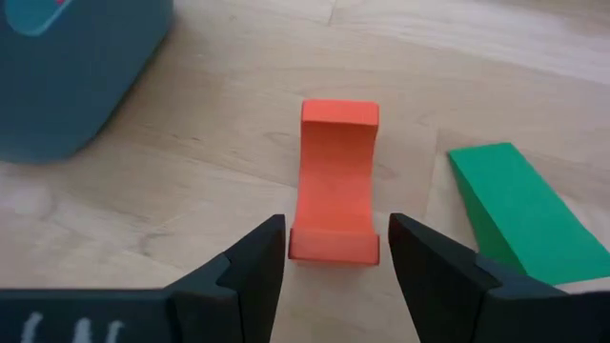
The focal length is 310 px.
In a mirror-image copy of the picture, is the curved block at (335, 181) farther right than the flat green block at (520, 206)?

yes

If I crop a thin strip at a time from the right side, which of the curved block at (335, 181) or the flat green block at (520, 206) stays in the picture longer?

the curved block

